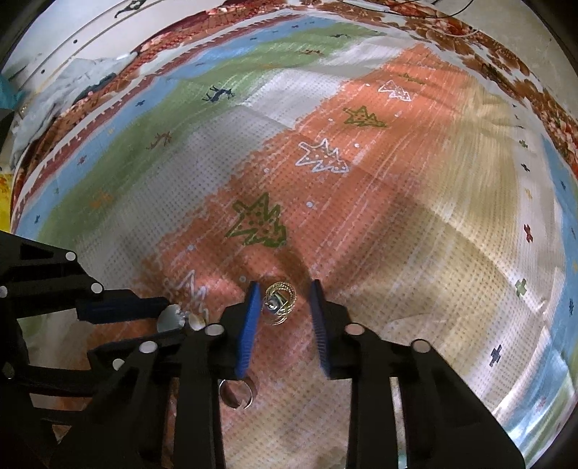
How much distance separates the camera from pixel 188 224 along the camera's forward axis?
0.453ft

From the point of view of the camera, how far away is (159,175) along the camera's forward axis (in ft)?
0.52

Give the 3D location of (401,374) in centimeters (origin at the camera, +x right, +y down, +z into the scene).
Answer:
(4.2, 5.1, 6.2)

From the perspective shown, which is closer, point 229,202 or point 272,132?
point 229,202

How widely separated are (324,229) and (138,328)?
13.8 cm

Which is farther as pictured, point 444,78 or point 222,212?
point 444,78

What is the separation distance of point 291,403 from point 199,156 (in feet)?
0.60

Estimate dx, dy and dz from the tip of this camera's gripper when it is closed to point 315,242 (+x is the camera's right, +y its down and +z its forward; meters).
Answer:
(0.015, -0.033, 0.000)

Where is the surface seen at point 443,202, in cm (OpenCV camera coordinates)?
(11.3, -2.5, 13.1)

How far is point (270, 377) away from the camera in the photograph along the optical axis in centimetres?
10.1

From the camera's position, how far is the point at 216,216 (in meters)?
0.14

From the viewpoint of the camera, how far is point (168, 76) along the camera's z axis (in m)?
0.25

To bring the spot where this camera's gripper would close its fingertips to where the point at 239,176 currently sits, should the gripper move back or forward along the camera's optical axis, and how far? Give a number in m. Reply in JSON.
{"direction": "forward", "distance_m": 0.021}

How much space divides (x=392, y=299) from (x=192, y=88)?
0.977 feet

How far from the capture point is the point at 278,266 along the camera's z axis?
0.12 metres

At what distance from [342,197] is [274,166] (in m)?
0.05

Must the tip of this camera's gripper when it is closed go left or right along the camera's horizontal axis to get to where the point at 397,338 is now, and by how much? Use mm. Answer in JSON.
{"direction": "right", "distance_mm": 60}

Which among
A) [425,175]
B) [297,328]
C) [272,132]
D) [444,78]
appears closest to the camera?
[297,328]

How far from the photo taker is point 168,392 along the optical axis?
5.6 centimetres

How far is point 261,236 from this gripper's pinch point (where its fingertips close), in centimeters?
4.0

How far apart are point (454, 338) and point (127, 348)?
0.17 meters

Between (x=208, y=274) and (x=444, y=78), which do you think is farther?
(x=444, y=78)

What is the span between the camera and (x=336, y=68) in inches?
8.22

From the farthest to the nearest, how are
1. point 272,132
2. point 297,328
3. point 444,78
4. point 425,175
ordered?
point 444,78 > point 272,132 > point 425,175 > point 297,328

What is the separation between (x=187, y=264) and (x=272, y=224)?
2.33 inches

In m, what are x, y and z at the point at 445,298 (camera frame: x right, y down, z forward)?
(0.096, 0.038, 0.107)

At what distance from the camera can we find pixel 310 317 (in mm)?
113
